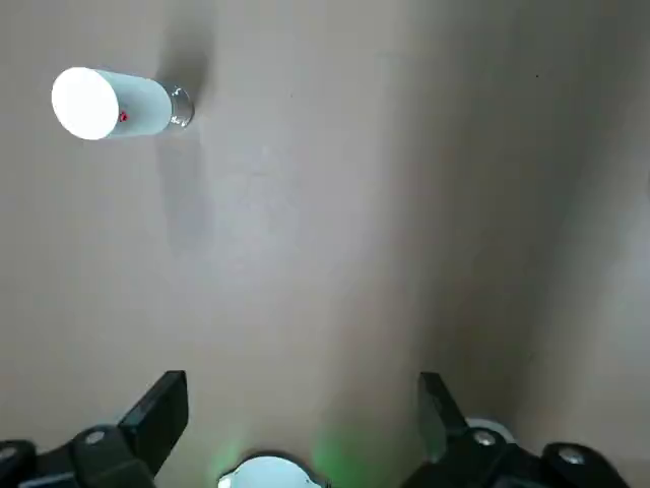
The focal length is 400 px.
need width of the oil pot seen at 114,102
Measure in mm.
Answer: about 57 mm
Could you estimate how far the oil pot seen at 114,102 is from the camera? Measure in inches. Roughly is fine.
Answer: about 13 in
